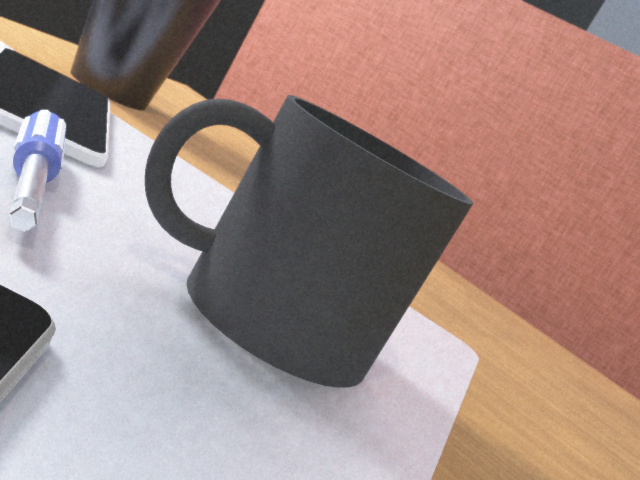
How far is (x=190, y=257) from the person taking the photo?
1.131ft

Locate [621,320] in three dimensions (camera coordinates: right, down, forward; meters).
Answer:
(0.251, 0.067, 0.651)

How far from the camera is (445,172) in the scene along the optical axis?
736mm

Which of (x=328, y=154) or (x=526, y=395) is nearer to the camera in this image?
(x=328, y=154)

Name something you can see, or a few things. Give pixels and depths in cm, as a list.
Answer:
- mug (309, 237): 27.5 cm

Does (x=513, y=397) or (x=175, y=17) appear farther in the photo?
(x=175, y=17)

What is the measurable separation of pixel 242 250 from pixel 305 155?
4.2 centimetres

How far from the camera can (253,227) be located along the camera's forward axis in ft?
0.937

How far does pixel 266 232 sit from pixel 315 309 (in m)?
0.033

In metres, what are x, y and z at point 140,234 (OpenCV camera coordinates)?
(-0.077, -0.002, 0.338)

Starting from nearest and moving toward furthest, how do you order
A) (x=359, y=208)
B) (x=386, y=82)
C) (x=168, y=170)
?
(x=359, y=208) → (x=168, y=170) → (x=386, y=82)

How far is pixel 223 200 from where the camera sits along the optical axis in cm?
46.5

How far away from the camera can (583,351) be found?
66.4cm

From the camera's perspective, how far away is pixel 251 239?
11.23 inches

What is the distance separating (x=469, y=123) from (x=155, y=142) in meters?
0.487

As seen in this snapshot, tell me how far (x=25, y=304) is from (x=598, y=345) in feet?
1.801

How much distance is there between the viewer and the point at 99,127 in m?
0.431

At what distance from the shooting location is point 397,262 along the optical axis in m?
0.282
